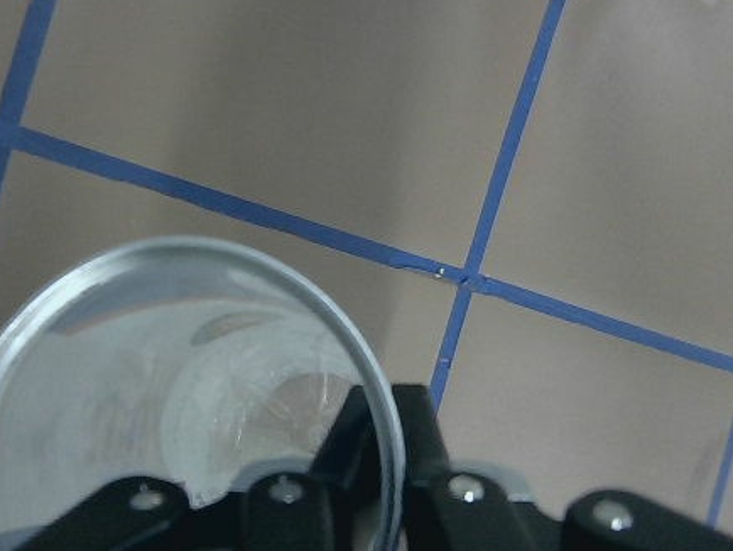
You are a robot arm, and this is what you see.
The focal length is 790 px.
**Depth to the spot at pixel (510, 310), please.**
Its depth is about 44.4 cm.

**Now determine: the spot at pixel (141, 115) or the spot at pixel (524, 497), which is farther from the camera?**
The spot at pixel (141, 115) is further away.

**Of the spot at pixel (350, 315) and the spot at pixel (412, 396), which has the smaller depth?**
Closer: the spot at pixel (412, 396)

**Where along the depth axis is the spot at pixel (402, 298), counting from the camera?**
Roughly 41.1 cm from the viewpoint.

**Does the spot at pixel (238, 139) lie beyond 50 cm of the camera? (Y/N)**
N

**what's the real distance the spot at pixel (141, 115) to the spot at pixel (524, 497)**
Estimated: 26.8 cm.

